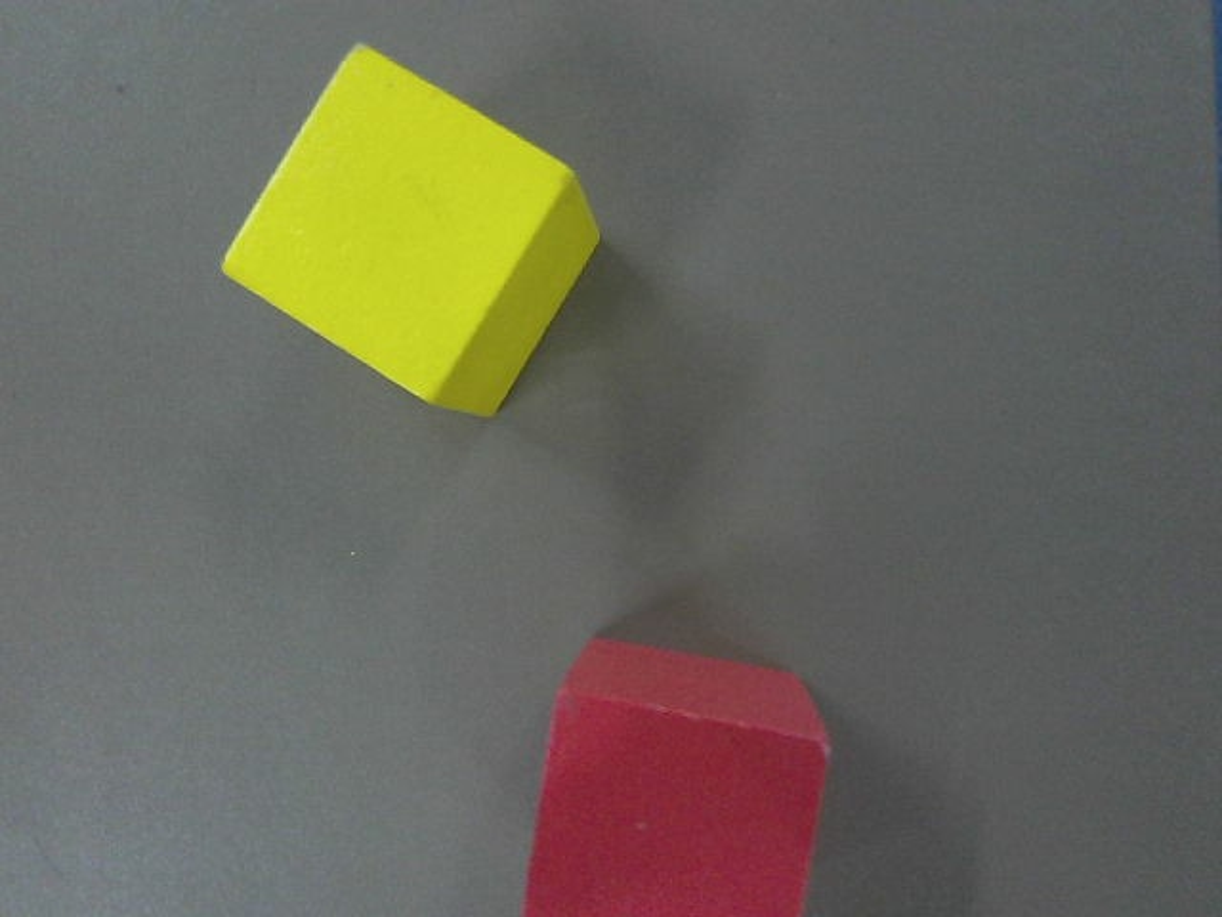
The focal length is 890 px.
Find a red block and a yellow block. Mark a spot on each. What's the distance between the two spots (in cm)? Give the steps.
Red block: pixel (684, 759), depth ≈ 16.1 cm
Yellow block: pixel (413, 230), depth ≈ 16.7 cm
Offset across the image ≈ 11.0 cm
Depth offset = 16.7 - 16.1 = 0.6 cm
Distance = √(offset across the image² + depth offset²) = √(11.0² + 0.6²) = 11.0 cm
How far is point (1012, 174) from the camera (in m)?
0.204
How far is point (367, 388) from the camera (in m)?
0.219
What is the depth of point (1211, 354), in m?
0.200
